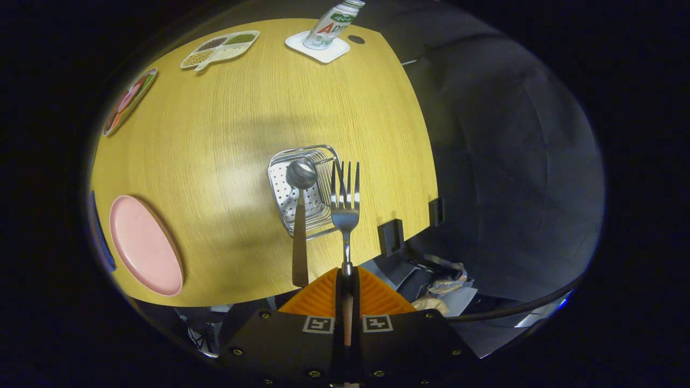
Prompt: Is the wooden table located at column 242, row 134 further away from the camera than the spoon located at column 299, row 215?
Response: yes

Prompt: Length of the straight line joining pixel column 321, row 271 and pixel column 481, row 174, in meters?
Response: roughly 0.727 m

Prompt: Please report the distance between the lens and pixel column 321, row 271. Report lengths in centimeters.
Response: roughly 30.6 cm

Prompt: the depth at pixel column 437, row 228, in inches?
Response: roughly 38.4 in

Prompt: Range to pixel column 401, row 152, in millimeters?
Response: roughly 390 mm

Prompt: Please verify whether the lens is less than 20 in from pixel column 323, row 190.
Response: yes

